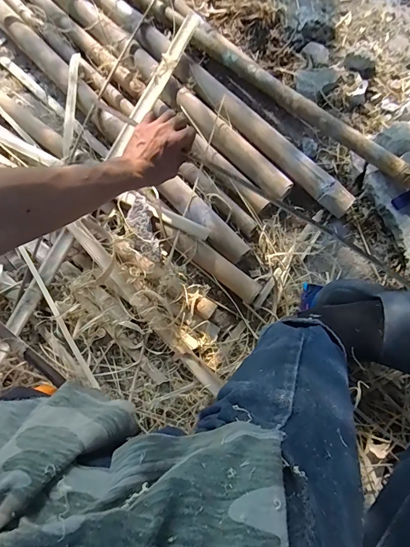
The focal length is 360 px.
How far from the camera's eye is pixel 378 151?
2.206ft

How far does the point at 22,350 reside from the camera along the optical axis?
627 millimetres

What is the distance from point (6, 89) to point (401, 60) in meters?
0.893

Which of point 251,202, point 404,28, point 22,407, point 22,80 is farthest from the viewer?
point 404,28

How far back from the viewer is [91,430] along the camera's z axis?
0.241 metres

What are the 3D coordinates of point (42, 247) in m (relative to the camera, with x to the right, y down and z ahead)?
(-0.313, -0.049, 0.696)

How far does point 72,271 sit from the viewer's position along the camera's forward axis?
0.695 meters

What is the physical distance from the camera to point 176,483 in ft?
0.600

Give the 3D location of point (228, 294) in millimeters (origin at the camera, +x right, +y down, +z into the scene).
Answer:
(44, 40, 693)

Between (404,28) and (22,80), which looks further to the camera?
(404,28)

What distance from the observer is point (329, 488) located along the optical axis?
203 millimetres

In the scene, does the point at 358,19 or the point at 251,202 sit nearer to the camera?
the point at 251,202

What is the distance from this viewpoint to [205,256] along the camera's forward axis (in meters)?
0.678

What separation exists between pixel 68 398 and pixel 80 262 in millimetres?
465

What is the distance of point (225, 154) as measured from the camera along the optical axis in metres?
0.730

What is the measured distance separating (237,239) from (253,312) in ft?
0.463

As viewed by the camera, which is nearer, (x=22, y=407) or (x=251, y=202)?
(x=22, y=407)

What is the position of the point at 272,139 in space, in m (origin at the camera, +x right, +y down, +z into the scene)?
(0.133, -0.266, 0.727)

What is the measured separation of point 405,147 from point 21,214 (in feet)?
2.319

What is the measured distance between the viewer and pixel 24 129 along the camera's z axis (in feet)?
2.416

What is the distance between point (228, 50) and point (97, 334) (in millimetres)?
633

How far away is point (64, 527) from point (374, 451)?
0.562 m

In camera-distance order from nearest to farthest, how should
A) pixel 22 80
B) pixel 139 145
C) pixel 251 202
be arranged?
1. pixel 139 145
2. pixel 251 202
3. pixel 22 80
